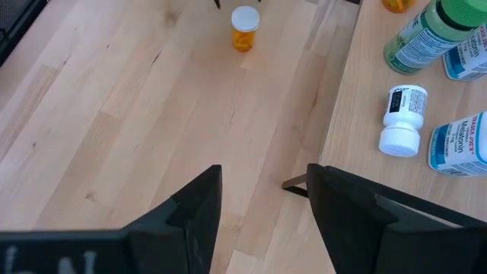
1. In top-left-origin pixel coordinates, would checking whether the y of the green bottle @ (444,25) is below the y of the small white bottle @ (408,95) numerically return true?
yes
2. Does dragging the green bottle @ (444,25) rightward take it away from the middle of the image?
yes
